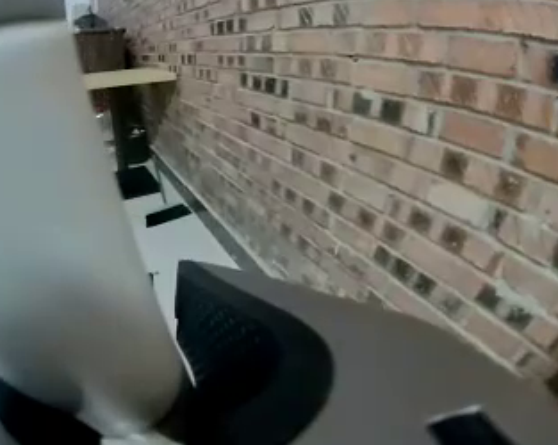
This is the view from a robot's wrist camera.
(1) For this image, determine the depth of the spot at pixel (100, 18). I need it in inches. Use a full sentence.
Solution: The camera sees the spot at pixel (100, 18) at a depth of 83.6 inches.
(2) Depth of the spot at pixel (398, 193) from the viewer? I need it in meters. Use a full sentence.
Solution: The distance from the camera to the spot at pixel (398, 193) is 0.568 meters.
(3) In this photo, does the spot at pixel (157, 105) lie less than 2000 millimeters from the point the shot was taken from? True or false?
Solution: true
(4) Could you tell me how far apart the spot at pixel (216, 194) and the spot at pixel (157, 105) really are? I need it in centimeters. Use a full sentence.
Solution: The Euclidean distance from the spot at pixel (216, 194) to the spot at pixel (157, 105) measures 82.6 centimeters.
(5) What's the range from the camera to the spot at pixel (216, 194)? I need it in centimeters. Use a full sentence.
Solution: The spot at pixel (216, 194) appears at a camera distance of 119.3 centimeters.
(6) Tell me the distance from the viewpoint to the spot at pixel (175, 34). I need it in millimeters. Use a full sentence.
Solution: From the viewpoint of this photo, the spot at pixel (175, 34) is 1006 millimeters away.
